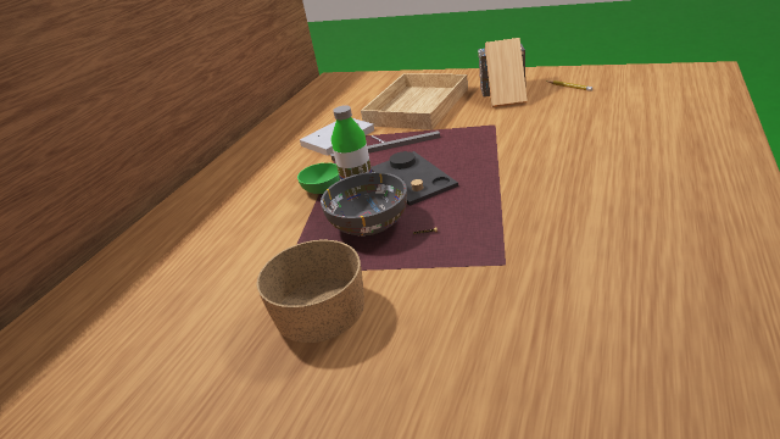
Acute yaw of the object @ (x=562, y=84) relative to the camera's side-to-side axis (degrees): 47
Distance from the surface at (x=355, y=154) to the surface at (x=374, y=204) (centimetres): 9
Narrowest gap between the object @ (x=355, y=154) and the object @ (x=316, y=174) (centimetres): 1
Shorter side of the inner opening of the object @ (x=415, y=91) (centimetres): 17
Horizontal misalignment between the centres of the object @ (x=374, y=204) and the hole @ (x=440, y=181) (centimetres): 16
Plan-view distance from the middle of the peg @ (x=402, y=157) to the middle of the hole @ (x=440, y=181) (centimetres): 11
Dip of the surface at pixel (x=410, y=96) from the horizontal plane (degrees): 0
